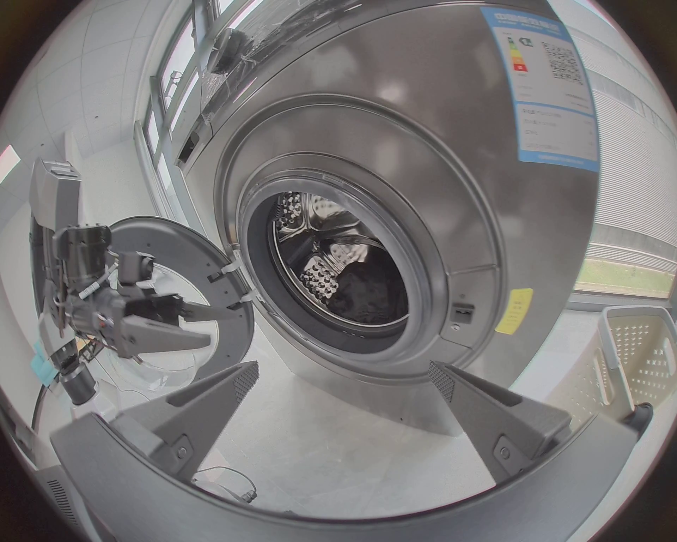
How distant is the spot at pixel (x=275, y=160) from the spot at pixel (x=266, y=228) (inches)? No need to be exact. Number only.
6

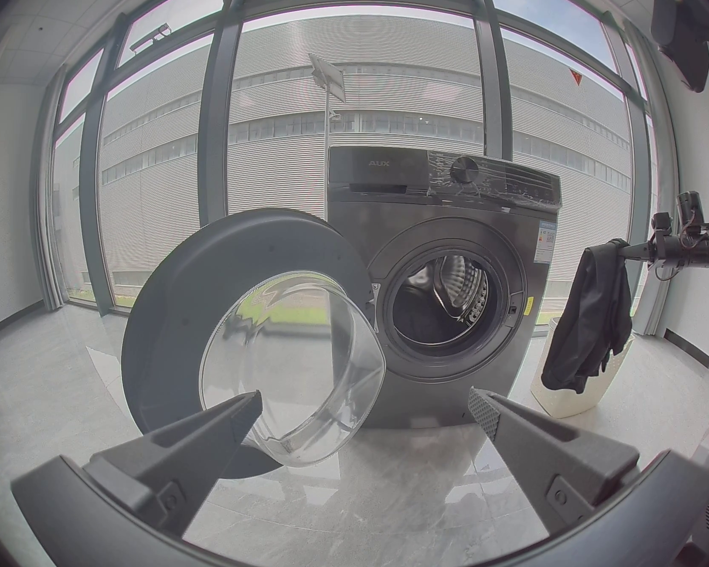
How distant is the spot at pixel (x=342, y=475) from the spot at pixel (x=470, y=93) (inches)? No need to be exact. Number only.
68

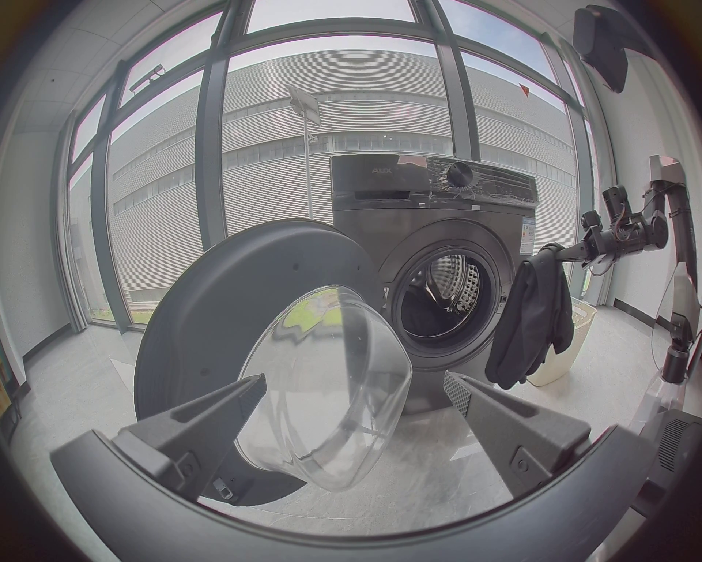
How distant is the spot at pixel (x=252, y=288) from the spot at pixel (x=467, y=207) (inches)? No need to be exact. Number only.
18

